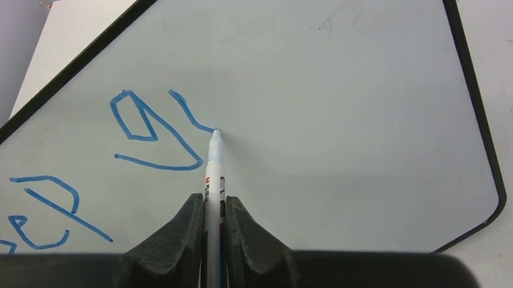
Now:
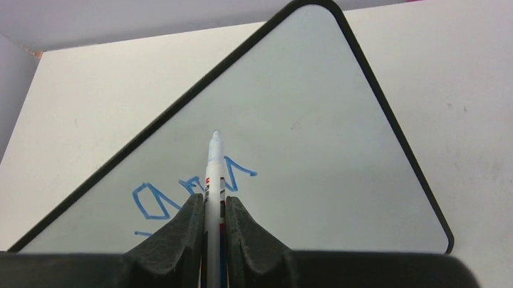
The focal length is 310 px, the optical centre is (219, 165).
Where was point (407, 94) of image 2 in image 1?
hidden
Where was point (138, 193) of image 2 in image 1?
[117, 103]
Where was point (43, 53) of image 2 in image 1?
[52, 3]
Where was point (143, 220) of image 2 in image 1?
[125, 140]
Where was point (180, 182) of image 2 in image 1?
[171, 93]
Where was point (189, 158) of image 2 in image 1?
[181, 60]
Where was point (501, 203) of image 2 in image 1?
out of view
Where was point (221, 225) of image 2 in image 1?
on the gripper
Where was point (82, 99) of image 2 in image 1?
hidden
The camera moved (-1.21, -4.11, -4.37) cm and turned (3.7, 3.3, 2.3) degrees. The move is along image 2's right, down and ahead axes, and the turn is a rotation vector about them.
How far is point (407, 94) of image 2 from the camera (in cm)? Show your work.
In image 1: hidden, so can't triangulate
Depth by eye ≈ 39.7 cm
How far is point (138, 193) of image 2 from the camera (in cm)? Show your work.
In image 1: (117, 103)
Lens distortion: small
Corrected for the turn = (117, 103) rotated by (-3.7, -3.3, -2.3) degrees = (96, 127)
Disparity in y = 127 − 193 = -66 px
Pixels from centre = 127 − 165 = -38 px
Depth = (focal length × move down − pixels from centre × move ahead) / disparity = (310 × (-4.11) − (-38) × (-4.37)) / (-66) = (-1274.1 − 166.06) / (-66) = -1440.16 / (-66) = 21.8 cm
